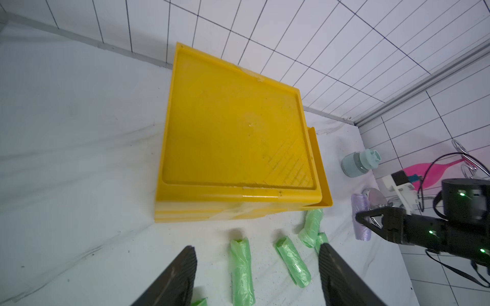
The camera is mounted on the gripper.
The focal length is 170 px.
Estimate how much forward motion is left before the fingertips come level with the purple roll at (359, 202). Give it in millimetres. Tell me briefly.
Answer: Approx. 274 mm.
Side offset from my fingertips to the looser green roll at (300, 274) (millimetres)? Tell me briefly.
Answer: Around 106 mm right.
How far must I push the gripper forward so the fingertips line up with the looser green roll at (300, 274) (millimetres)? Tell me briefly.
Answer: Approx. 168 mm.
How far do the fingertips need to slide left or right to match up with the purple roll at (359, 202) (millimetres)? Tell me briefly.
Answer: Estimate: 269 mm right.
I'm the arm. In my wrist camera, how far is the looser green roll at (300, 274) above or below where I'm pointing (millimetres)? Answer in a sentence.
Answer: Move 315 mm down.
